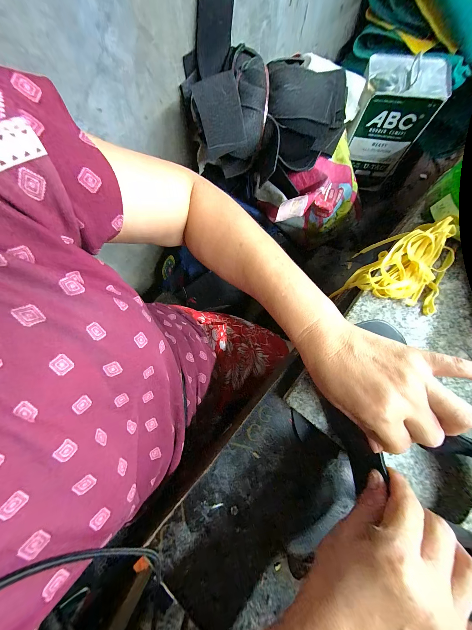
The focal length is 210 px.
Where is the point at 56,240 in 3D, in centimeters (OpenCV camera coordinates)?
(-12.4, -5.1, 14.8)

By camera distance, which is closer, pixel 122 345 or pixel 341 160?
pixel 122 345

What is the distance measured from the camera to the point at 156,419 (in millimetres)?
261

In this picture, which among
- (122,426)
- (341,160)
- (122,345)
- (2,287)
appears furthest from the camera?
(341,160)

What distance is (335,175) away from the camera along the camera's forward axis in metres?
0.434

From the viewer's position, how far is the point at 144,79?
0.342 meters

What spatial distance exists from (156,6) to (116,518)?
0.620m

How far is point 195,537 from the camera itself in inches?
9.26

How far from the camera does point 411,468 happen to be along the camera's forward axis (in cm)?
22.8

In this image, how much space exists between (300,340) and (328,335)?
0.078ft

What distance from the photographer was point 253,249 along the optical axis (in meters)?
0.213

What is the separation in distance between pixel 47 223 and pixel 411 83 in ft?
2.218

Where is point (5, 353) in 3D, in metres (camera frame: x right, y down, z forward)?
(-0.133, 0.022, 0.124)

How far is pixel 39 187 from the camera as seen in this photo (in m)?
0.130

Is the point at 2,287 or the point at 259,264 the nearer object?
the point at 2,287

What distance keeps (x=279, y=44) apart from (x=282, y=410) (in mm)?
736

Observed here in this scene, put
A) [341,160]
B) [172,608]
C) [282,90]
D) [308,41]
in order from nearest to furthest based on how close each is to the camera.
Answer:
[282,90] → [341,160] → [308,41] → [172,608]

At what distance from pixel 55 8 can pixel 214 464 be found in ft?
1.833

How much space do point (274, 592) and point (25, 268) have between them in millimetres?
368

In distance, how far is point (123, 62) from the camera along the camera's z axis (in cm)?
31.1

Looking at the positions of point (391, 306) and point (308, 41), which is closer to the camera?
point (391, 306)

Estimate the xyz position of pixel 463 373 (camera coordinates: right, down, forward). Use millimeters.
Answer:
(168, 43, 158)

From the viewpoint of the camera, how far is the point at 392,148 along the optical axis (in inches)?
19.70
